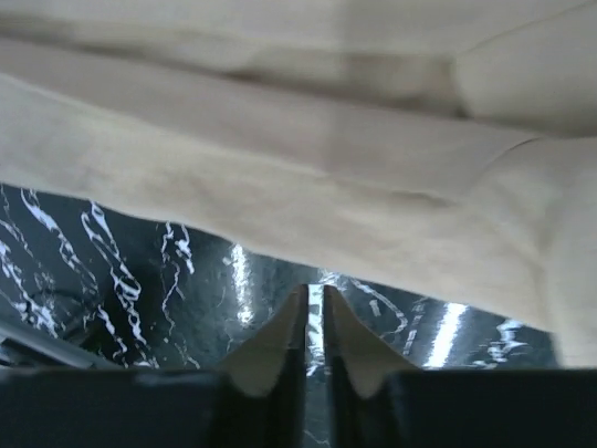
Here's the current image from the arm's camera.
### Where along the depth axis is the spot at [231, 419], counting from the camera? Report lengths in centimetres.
4.5 cm

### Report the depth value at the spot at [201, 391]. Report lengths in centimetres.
4.0 cm

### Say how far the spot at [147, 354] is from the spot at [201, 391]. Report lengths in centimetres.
37.6 cm

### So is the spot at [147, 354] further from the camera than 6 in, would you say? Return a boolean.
true

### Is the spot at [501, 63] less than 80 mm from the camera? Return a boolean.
false

